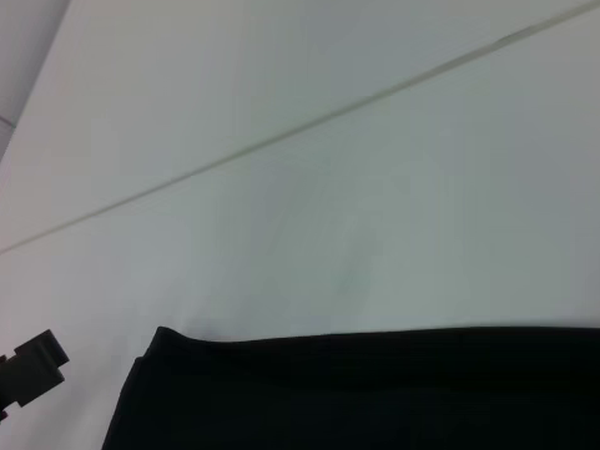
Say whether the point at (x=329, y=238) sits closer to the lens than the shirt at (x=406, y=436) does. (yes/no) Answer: no
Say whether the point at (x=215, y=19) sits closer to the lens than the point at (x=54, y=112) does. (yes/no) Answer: yes
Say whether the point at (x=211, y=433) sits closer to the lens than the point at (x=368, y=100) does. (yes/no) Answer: yes
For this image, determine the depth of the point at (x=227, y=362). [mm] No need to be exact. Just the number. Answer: 364
